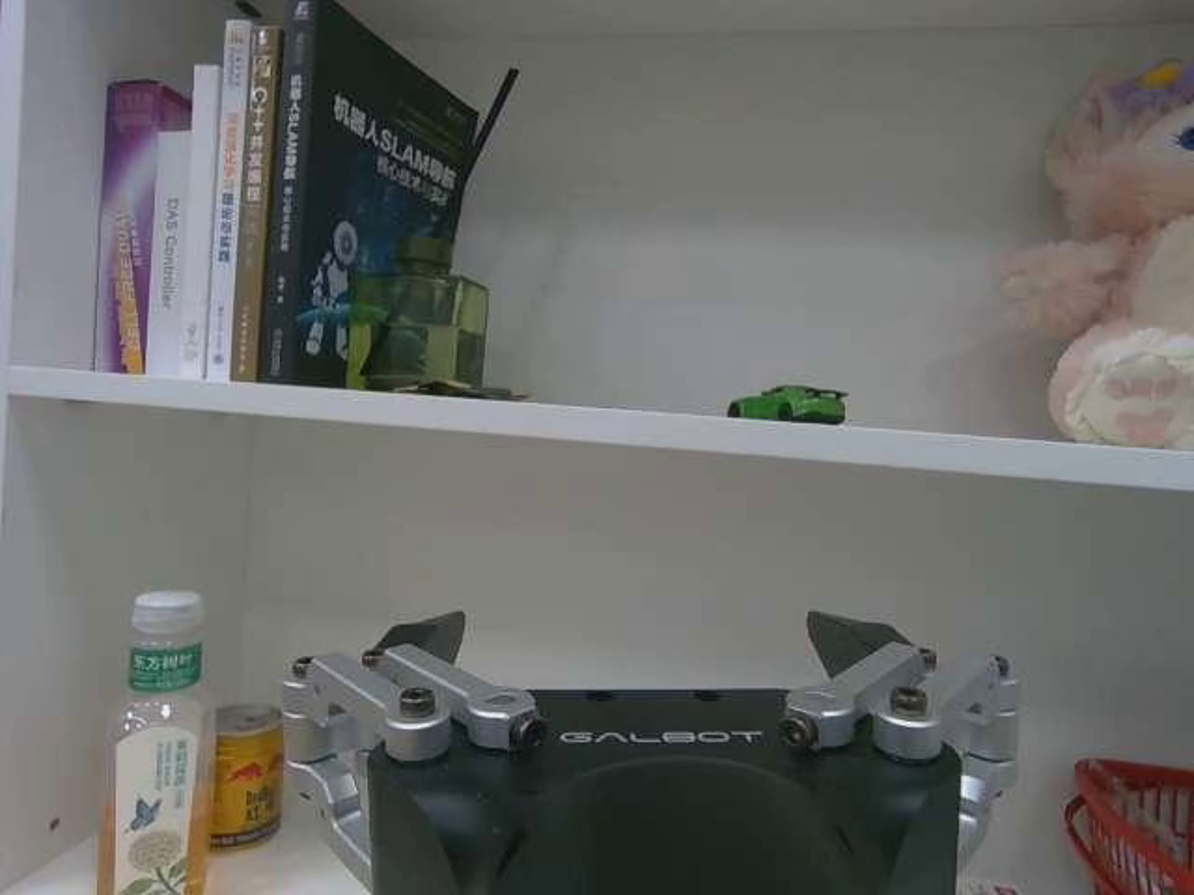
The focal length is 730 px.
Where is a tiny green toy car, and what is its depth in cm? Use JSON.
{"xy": [788, 403], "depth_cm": 42.0}
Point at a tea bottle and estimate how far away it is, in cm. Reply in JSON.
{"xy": [159, 748], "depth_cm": 45.0}
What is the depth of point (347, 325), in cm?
52.7
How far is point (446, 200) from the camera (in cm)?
62.2
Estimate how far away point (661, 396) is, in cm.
61.3
